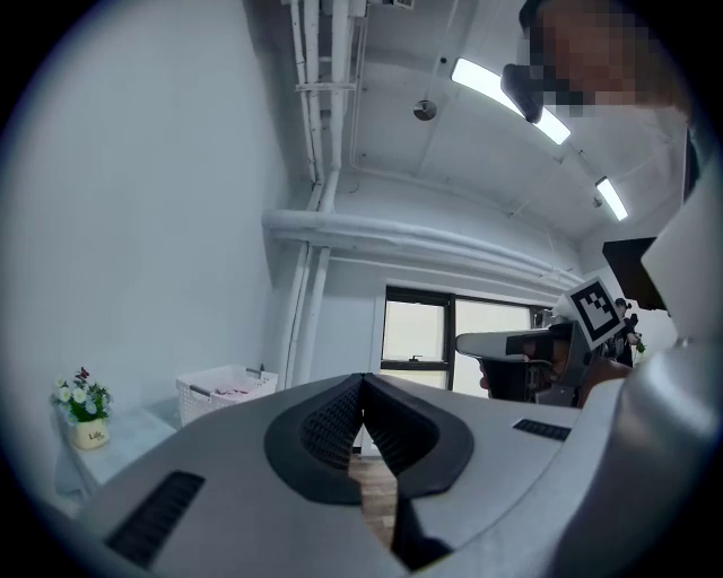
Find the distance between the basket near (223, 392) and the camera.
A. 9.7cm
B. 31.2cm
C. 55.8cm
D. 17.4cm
C
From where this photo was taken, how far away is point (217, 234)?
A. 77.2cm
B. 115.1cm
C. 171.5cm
A
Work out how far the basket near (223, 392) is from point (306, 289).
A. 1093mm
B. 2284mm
A
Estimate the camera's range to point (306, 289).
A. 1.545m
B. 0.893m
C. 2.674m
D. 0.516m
A
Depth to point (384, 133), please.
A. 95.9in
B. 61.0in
B
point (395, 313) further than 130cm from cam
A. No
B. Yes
B
